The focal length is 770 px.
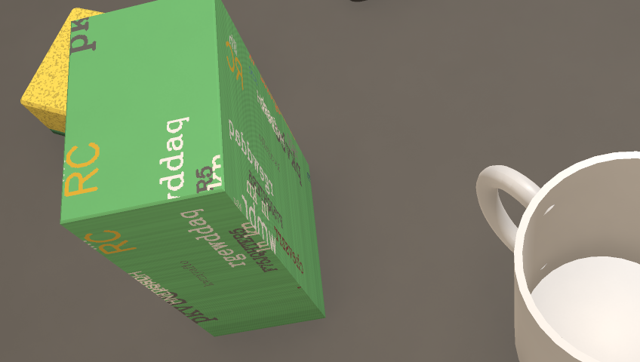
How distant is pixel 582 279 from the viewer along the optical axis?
38.7 cm

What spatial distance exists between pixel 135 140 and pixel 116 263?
59 millimetres

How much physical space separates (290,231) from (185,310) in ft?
0.22

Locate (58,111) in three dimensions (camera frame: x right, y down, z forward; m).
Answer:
(-0.157, -0.041, 0.464)

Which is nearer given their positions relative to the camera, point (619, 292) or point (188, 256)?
point (188, 256)

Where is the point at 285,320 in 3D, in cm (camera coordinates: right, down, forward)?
(-1.8, 7.4, 40.9)

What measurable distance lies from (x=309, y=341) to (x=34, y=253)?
7.26 inches

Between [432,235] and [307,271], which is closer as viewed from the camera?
[307,271]

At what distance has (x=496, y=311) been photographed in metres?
0.39

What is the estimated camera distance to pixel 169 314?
1.423 ft

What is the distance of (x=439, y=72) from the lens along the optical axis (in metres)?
0.46

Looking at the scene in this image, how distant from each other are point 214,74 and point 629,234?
0.21 meters

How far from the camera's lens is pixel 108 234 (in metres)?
0.29

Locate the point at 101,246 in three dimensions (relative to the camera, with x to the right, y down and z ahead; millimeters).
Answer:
(-85, 25, 300)

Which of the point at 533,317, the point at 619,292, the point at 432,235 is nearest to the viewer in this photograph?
the point at 533,317

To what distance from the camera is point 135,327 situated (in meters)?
0.43

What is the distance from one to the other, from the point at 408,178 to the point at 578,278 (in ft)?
0.35

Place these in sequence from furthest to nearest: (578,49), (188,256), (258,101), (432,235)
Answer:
(578,49) → (432,235) → (258,101) → (188,256)

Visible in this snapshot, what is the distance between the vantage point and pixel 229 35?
0.32 m

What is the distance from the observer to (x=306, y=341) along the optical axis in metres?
0.41

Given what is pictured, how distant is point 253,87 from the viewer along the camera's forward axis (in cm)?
34.6

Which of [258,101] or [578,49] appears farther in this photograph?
[578,49]

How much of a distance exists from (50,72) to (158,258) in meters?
0.21
